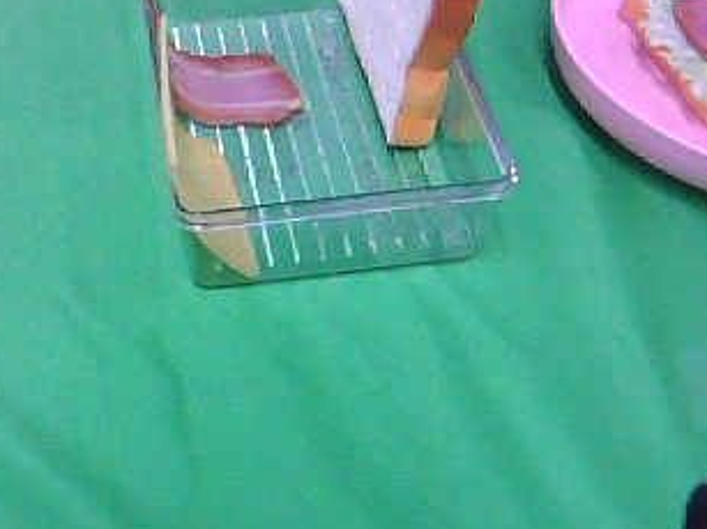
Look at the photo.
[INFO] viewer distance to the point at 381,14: 0.521 m
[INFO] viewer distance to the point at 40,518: 0.387 m
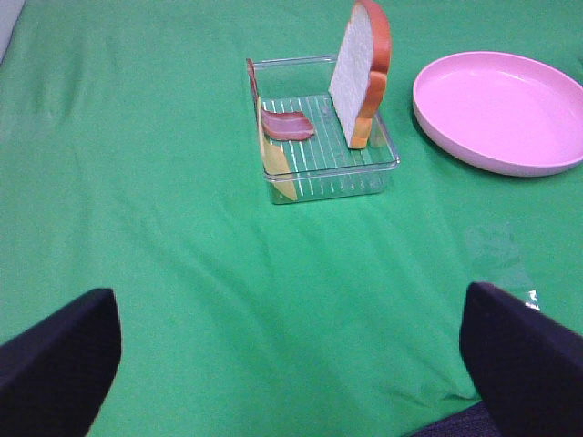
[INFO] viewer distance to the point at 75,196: 0.469 m
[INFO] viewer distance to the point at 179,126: 0.540 m
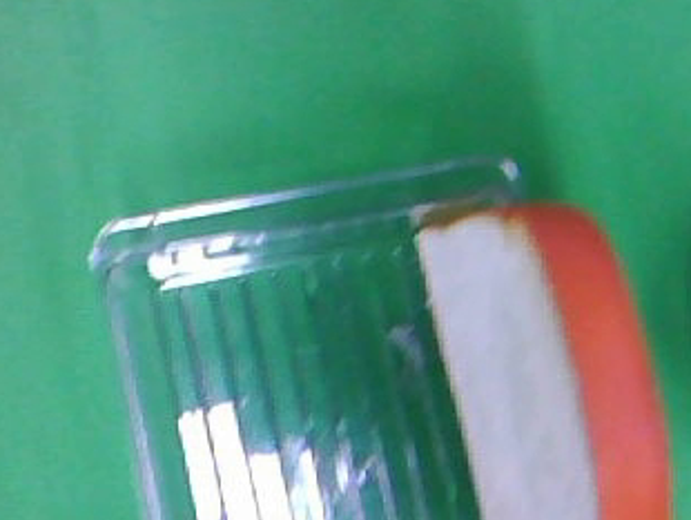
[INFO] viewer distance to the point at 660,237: 0.389 m
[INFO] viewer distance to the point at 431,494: 0.380 m
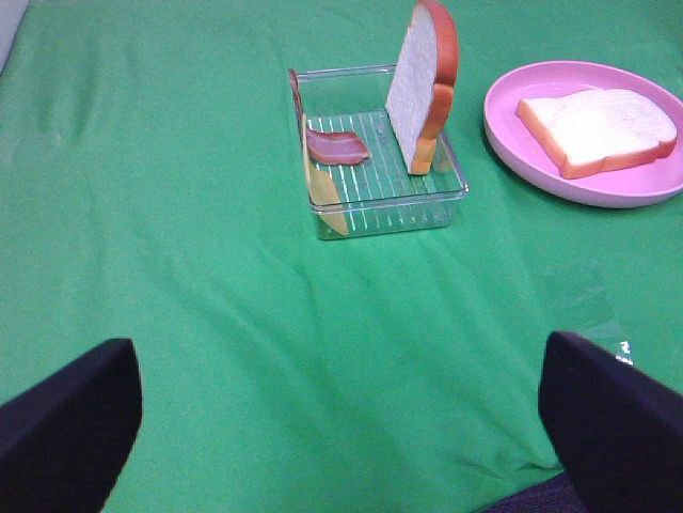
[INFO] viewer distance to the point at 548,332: 0.407 m
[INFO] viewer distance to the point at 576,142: 0.503 m
